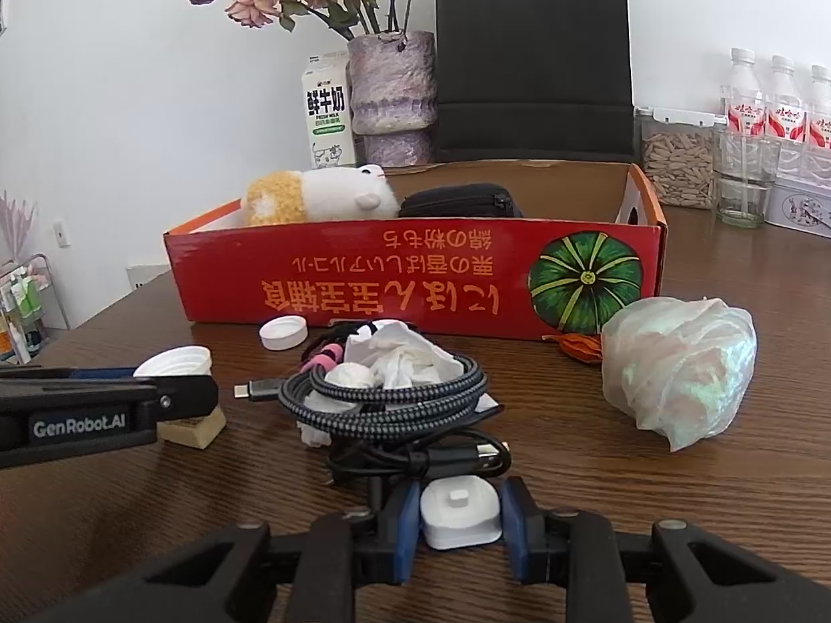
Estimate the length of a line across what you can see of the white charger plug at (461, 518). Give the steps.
True size ≈ 2.2 cm
Edges: (456, 476), (465, 547)
Apparent size = √((465 − 456)² + (547 − 476)²) = 72 px
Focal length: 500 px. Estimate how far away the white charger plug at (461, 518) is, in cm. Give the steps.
Distance from the camera = focal length × true size ÷ apparent size = 500 × 2.2 ÷ 72 = 15.3 cm
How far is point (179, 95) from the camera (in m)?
0.815
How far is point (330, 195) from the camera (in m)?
0.336
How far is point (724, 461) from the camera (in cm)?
18.3
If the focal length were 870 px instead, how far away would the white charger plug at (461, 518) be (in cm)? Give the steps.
Distance from the camera = focal length × true size ÷ apparent size = 870 × 2.2 ÷ 72 = 26.6 cm
